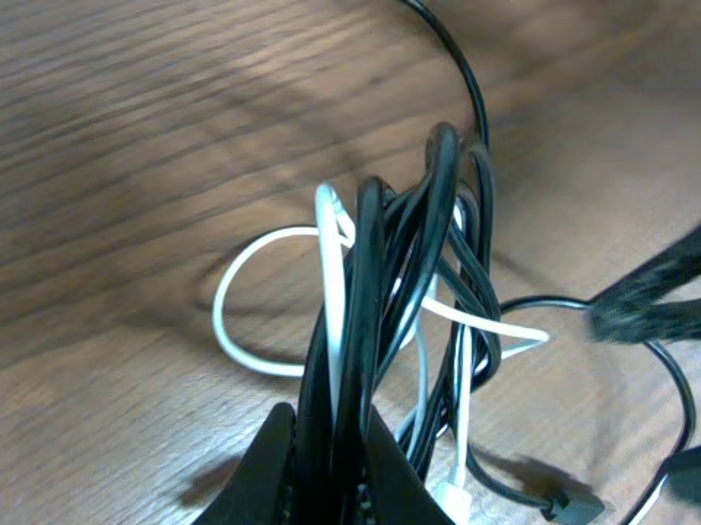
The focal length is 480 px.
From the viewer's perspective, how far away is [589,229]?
25.6cm

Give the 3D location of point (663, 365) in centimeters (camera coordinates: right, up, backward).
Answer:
(16.4, -5.4, -25.5)

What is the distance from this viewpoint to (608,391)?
24.2 cm

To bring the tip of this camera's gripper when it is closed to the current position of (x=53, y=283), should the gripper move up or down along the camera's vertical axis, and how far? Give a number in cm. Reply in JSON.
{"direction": "up", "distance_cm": 2.6}

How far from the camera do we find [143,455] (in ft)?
0.56

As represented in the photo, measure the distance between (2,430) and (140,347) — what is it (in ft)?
0.17

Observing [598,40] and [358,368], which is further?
[598,40]

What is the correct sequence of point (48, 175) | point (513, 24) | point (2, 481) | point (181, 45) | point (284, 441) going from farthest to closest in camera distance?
1. point (513, 24)
2. point (181, 45)
3. point (48, 175)
4. point (2, 481)
5. point (284, 441)

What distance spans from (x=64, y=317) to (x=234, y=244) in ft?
0.23

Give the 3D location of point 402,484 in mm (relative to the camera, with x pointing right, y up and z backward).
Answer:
(7, -30, -64)

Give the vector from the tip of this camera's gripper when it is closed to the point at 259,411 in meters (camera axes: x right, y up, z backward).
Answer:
(-0.031, -0.026, -0.092)

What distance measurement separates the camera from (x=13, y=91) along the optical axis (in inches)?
7.04

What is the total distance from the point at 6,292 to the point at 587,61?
1.022 feet

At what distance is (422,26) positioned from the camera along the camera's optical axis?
24.6 cm

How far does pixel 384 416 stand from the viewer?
203 millimetres

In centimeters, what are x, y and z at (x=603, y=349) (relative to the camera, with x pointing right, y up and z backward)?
(12.8, -4.4, -24.5)

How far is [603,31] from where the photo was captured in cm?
28.6

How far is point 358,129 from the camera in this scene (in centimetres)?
22.4

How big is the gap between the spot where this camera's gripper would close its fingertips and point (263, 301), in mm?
107

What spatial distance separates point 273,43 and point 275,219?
85 mm

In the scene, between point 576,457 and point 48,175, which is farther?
point 576,457

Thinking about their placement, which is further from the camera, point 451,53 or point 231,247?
point 451,53

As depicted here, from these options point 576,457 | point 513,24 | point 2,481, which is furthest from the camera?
point 513,24

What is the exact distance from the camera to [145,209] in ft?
0.61

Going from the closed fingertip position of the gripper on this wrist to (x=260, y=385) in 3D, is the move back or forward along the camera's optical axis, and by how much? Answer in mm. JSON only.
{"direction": "forward", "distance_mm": 94}

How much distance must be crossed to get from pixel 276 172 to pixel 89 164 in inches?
2.97

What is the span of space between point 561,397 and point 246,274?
0.16 m
